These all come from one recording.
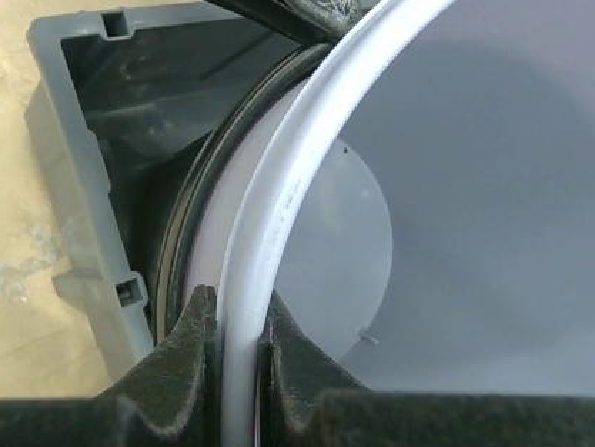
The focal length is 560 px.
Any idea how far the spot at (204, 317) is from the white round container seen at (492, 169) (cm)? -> roughly 14.9cm
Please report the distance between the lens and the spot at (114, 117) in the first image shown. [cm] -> roughly 45.1cm
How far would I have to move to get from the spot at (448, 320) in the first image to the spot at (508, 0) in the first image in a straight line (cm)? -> roughly 13.3cm
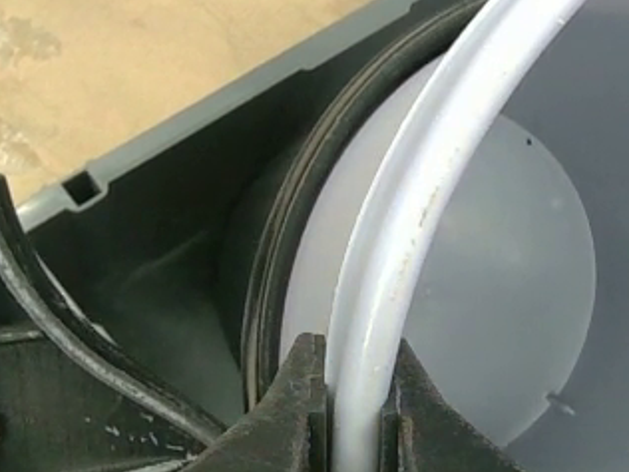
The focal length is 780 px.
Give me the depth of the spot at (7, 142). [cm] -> roughly 51.2cm
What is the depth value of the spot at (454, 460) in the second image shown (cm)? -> roughly 8.3cm
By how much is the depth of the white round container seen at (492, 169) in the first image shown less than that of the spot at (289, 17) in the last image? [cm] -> 36.3cm
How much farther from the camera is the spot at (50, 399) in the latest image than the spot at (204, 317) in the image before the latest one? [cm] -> 7.6cm
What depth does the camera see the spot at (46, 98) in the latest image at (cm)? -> roughly 52.6cm
